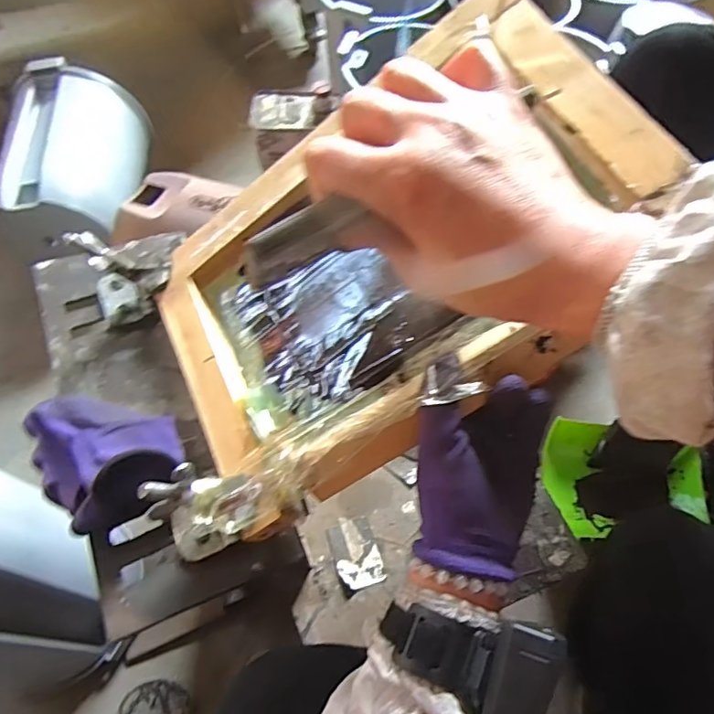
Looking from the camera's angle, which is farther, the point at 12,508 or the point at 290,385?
the point at 12,508

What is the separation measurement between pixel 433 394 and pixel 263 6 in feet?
6.073

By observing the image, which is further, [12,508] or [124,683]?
[124,683]

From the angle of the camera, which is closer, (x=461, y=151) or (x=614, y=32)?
(x=461, y=151)

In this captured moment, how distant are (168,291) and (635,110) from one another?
1.209 feet

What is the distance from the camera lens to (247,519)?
36.5 centimetres

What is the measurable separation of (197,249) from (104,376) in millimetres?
138

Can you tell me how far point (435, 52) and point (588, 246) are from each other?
0.270 metres

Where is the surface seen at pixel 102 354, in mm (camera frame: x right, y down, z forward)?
(-222, 0, 491)

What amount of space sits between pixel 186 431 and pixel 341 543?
12.58 inches

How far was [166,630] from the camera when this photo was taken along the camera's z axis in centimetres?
84.0

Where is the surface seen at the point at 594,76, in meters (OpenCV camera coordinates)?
(0.151, -0.175, 0.346)

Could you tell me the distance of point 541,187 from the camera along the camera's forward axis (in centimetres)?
22.4

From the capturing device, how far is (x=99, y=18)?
1.604 meters

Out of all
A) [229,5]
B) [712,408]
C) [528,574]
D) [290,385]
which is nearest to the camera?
[712,408]

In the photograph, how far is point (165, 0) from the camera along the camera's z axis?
1672 mm

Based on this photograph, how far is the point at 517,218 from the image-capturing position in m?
0.216

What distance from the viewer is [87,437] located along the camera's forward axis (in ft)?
1.345

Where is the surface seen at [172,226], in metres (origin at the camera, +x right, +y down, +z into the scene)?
(-0.315, -0.220, 0.978)

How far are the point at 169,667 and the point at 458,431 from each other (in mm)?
728

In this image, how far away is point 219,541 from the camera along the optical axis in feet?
1.286

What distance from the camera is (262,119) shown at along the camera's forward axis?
107.1 centimetres

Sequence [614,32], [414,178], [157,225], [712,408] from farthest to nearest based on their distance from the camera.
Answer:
[614,32] → [157,225] → [414,178] → [712,408]
